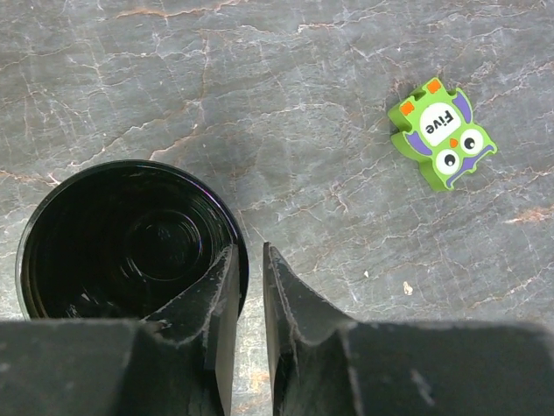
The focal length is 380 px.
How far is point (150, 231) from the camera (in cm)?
22.0
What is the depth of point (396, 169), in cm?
27.6
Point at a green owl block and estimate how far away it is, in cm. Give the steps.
Location: (440, 139)
Edges: (410, 96), (472, 171)
Apparent span = √((472 - 410)² + (171 - 96)²) = 97 px
Real span ≈ 6.8 cm
Distance from the camera = focal length · real span / apparent span = 380 · 6.8 / 97 = 26.6 cm
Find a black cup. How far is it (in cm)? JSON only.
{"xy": [131, 228], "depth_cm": 21.1}
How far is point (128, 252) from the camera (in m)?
0.211
